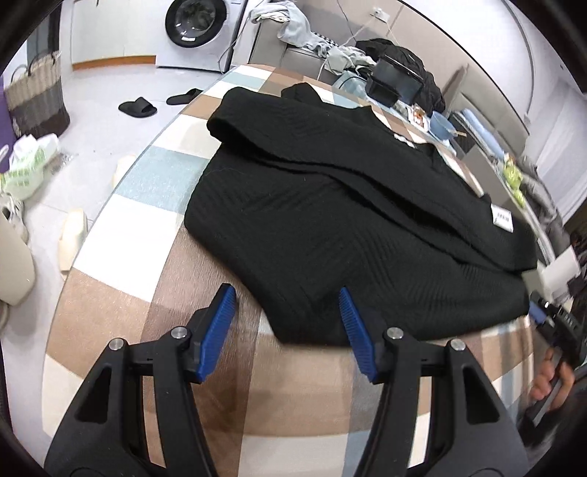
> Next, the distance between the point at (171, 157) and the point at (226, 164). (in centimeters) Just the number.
7.1
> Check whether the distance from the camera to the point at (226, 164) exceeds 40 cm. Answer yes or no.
No
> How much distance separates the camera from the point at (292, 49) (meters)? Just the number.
1.437
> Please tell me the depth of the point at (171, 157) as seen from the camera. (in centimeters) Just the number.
20.0
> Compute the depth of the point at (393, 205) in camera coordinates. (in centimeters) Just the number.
20.8
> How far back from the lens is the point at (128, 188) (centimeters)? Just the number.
16.4
